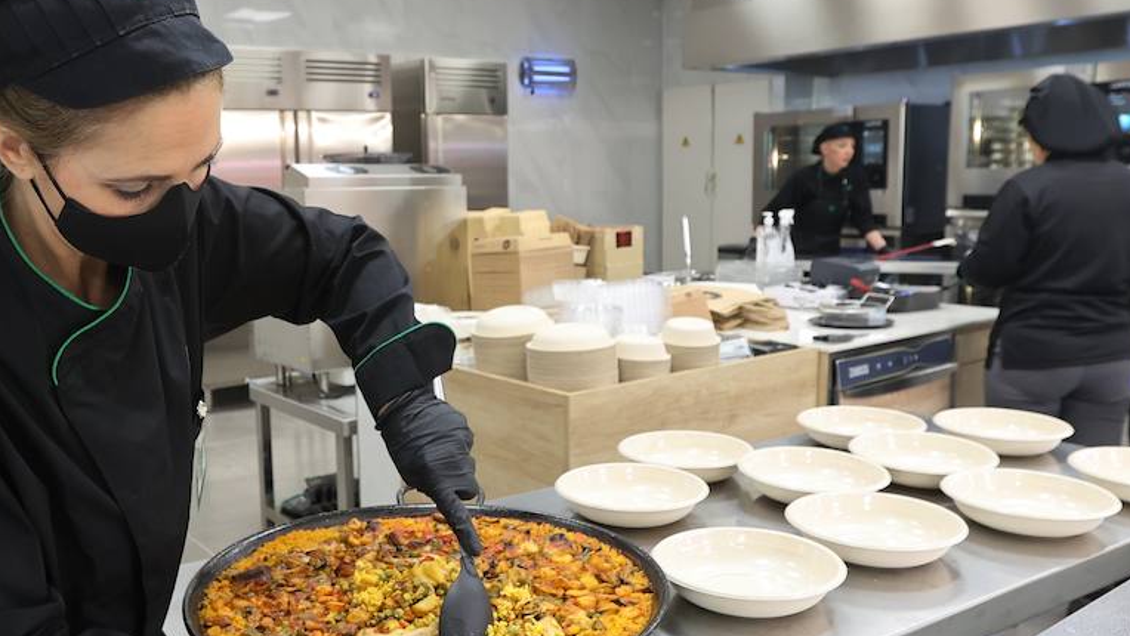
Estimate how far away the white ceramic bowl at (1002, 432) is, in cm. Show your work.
Endpoints: (932, 419), (1073, 433)
True size ≈ 26.9 cm
Size in pixels = √((1073 - 932)² + (433 - 419)²) = 142 px
Focal length ≈ 1060 px
Distance = focal length × true size / size in pixels = 1060 × 26.9 / 142 = 200.8 cm
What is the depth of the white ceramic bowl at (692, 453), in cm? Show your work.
Endpoints: (624, 438), (737, 470)
True size ≈ 21.1 cm
Size in pixels = √((737 - 624)² + (470 - 438)²) = 117 px
Distance = focal length × true size / size in pixels = 1060 × 21.1 / 117 = 191.2 cm
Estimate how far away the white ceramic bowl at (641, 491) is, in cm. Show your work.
Endpoints: (554, 485), (706, 497)
True size ≈ 24.2 cm
Size in pixels = √((706 - 554)² + (497 - 485)²) = 152 px
Distance = focal length × true size / size in pixels = 1060 × 24.2 / 152 = 168.8 cm
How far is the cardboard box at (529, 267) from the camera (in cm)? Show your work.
Endpoints: (468, 278), (578, 270)
True size ≈ 38.4 cm
Size in pixels = √((578 - 468)² + (278 - 270)²) = 110 px
Distance = focal length × true size / size in pixels = 1060 × 38.4 / 110 = 370.0 cm
